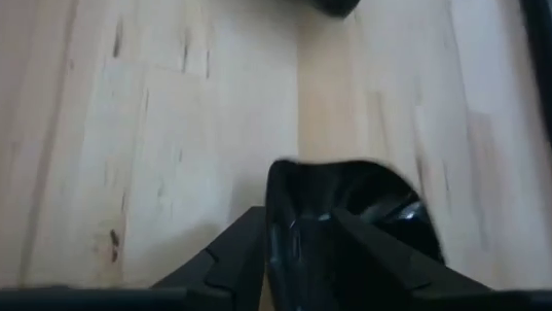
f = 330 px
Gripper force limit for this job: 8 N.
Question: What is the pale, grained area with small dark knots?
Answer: It is a light wooden surface, like a tabletop.

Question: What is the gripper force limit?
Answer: The gripper force limit is 8 N.

Question: Would you say the surface at (424, 69) is behind the surface at (516, 13), depth-wise, from the camera's view? Reply YES or NO.
Answer: NO

Question: Estimate the camera's range to the surface at (314, 94).
Answer: 17.0 cm

Question: How far from the camera would you say the point seen at (304, 198) is?
Answer: 12.9 cm

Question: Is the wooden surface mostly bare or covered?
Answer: Mostly bare

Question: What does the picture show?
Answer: A glossy black curved object sits at a dark gripper over a pale wooden surface, with other dark items partly visible at the edges.

